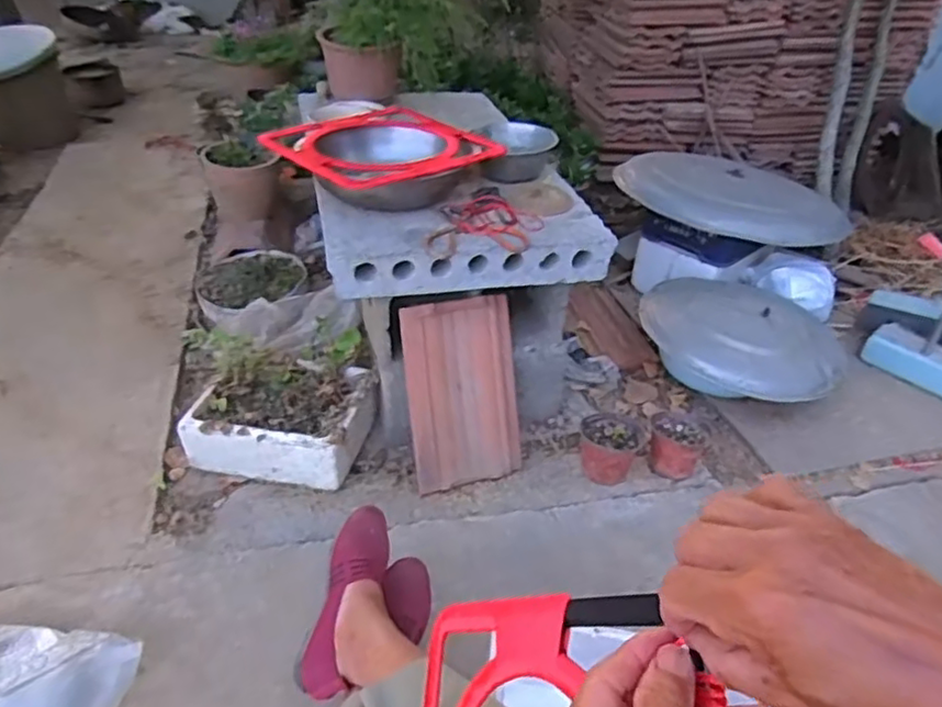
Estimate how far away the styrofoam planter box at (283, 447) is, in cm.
127.2
